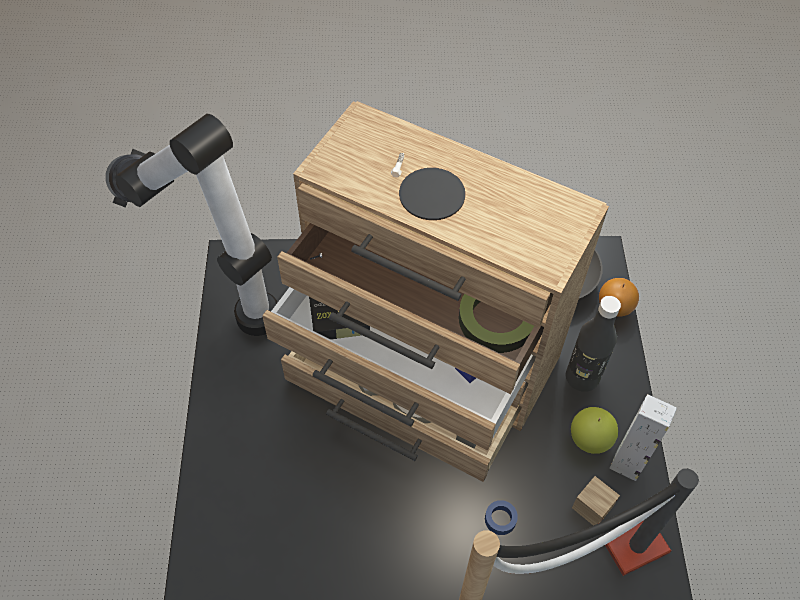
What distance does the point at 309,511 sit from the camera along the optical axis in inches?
54.69

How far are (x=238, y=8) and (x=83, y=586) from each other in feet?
7.193

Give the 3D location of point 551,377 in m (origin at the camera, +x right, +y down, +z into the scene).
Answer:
(0.264, 0.135, 1.525)

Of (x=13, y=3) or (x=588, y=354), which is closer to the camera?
(x=588, y=354)

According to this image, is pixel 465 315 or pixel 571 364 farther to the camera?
pixel 571 364

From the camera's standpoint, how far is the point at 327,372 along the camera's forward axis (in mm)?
1513

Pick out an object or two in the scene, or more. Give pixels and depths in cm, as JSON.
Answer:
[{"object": "block", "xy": [595, 501], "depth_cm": 135.3}, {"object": "bottle", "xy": [594, 347], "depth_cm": 139.2}]

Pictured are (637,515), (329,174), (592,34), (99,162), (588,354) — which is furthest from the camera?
(592,34)

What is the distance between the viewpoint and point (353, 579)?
1331mm

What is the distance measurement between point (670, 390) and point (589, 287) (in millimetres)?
1008

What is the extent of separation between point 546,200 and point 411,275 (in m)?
0.214

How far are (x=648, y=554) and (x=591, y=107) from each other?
207.0 cm

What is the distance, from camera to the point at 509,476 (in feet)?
4.672

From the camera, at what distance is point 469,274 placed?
3.842 ft

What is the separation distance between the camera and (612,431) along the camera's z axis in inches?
55.23

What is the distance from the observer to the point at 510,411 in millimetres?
1414

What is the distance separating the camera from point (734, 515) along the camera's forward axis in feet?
7.476

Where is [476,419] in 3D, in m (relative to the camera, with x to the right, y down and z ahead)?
(0.106, 0.165, 1.213)
